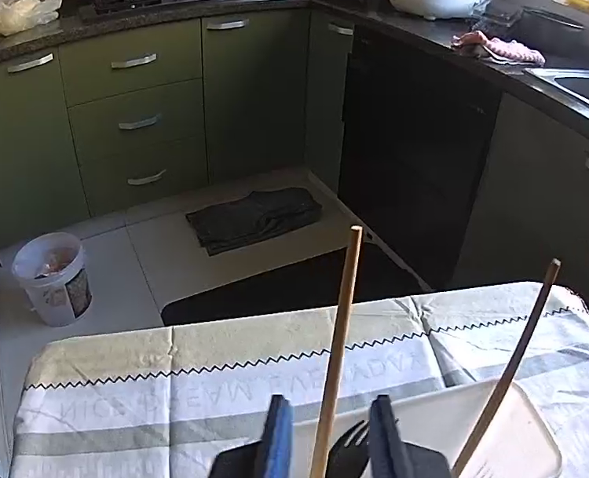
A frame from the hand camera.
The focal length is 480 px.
how far apart the surface at (396, 128) and the surface at (250, 344) Answer: 1.06 meters
does the camera sit more than 0.8 meters from the surface at (371, 28)
True or false? Answer: true
which is deeper the surface at (250, 344) or the surface at (477, 407) Answer: the surface at (250, 344)
Figure out the depth difference between the surface at (329, 219) and the closer surface at (396, 128) Answer: 0.48 meters
is the surface at (85, 238) closer than 4 meters to the camera
True or false? Answer: true
From where this photo was taken, how far away is the surface at (428, 156)? Answer: 1.27 meters
Calculate the distance from the surface at (85, 238) to the surface at (477, 407). Answer: 1.74 meters
